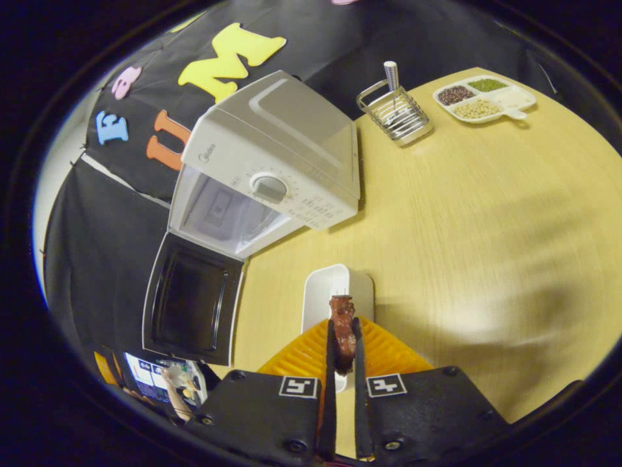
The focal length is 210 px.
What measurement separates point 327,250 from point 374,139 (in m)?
0.262

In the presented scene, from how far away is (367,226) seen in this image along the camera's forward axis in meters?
0.278

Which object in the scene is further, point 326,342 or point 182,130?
point 182,130

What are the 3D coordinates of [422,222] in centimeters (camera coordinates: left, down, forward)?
(-12.6, -1.5, 21.0)

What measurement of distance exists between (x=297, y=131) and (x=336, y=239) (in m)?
0.188

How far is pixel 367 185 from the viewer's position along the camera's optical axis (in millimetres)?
313

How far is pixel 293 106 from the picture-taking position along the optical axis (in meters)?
0.258

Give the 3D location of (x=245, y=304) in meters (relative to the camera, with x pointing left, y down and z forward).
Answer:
(0.174, 0.206, 0.492)

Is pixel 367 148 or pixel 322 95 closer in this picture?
pixel 367 148

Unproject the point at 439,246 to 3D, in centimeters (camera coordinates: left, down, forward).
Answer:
(-13.0, 1.5, 18.1)

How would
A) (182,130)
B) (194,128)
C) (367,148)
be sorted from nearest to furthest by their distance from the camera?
(194,128)
(367,148)
(182,130)

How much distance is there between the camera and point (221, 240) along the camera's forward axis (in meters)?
0.531

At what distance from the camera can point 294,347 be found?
0.321 feet

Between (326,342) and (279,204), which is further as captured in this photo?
(279,204)

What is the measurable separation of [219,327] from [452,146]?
0.657 meters

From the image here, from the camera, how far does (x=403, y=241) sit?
0.221 metres

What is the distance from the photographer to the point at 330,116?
1.110ft

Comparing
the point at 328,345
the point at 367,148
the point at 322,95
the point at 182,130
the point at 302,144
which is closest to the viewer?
the point at 328,345

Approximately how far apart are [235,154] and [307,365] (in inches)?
8.45

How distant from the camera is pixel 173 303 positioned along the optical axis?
1.375ft

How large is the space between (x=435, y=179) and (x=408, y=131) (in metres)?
0.115

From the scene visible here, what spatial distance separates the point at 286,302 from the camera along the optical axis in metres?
0.351

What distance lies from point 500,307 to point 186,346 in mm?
620
